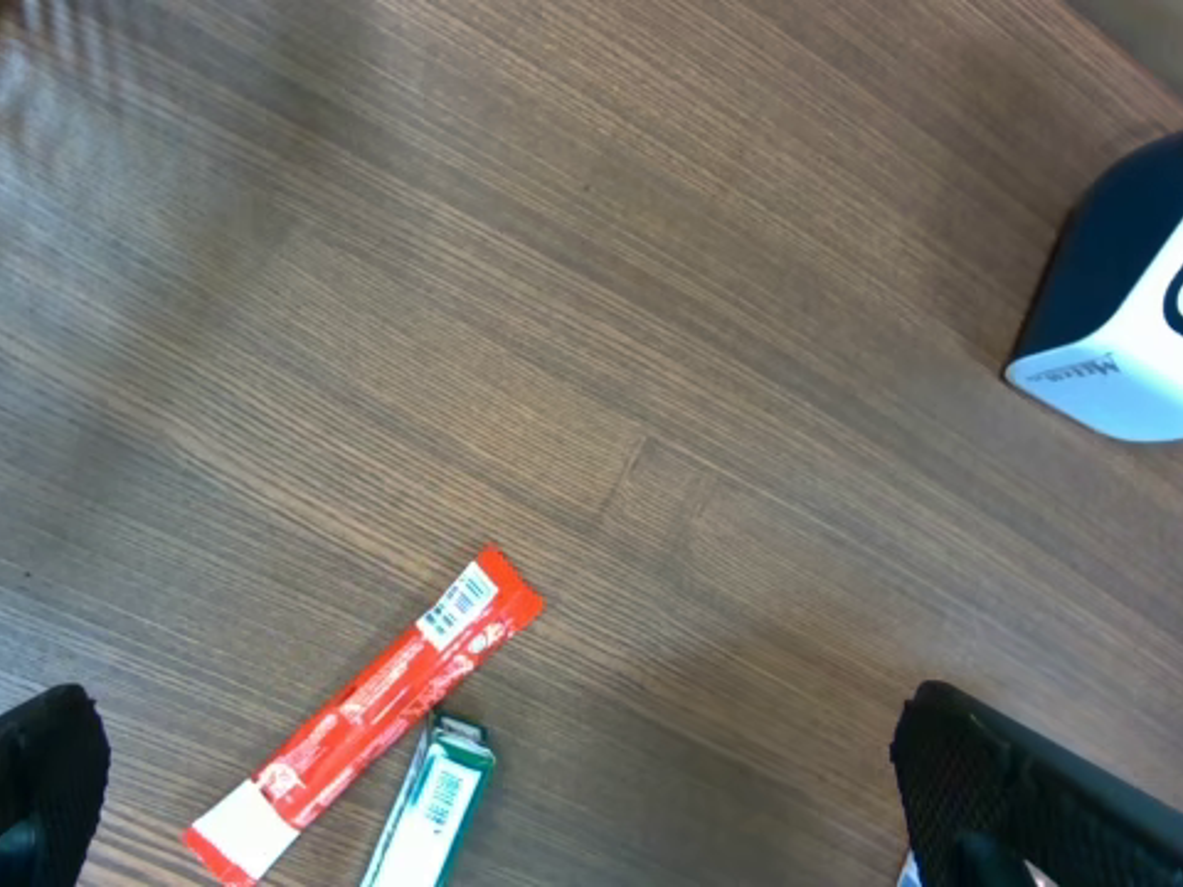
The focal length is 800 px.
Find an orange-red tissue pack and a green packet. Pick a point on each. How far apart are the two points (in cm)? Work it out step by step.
Orange-red tissue pack: pixel (242, 834), depth ≈ 29.7 cm
Green packet: pixel (449, 767), depth ≈ 28.1 cm
Difference in the image plane ≈ 8.5 cm
Depth difference = 29.7 - 28.1 = 1.6 cm
Distance = √(difference in the image plane² + depth difference²) = √(8.5² + 1.6²) = 8.6 cm
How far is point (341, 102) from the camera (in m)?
0.308
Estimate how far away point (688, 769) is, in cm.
34.0
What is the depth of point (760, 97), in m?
0.347
